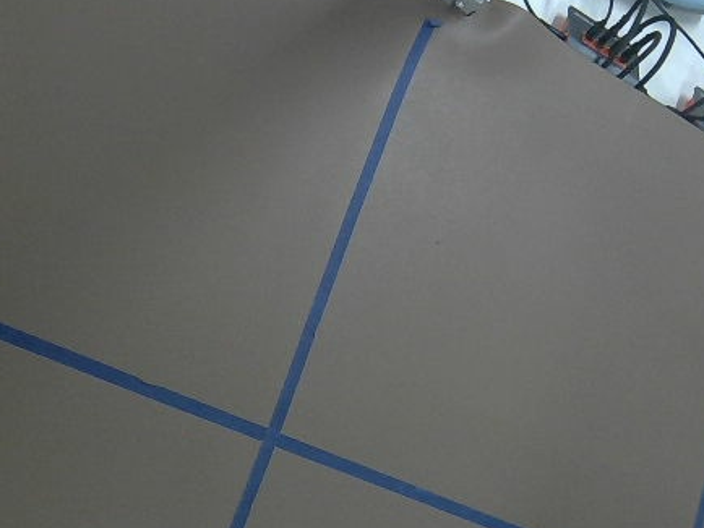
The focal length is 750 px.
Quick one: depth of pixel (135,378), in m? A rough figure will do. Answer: ~0.50 metres.
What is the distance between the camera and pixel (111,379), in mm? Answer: ~489 millimetres.
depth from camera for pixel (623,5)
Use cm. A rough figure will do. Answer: ~82 centimetres.
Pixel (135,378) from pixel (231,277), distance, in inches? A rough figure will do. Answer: ~4 inches.
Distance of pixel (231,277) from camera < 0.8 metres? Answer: Yes.
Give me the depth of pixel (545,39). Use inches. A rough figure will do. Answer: ~26 inches.
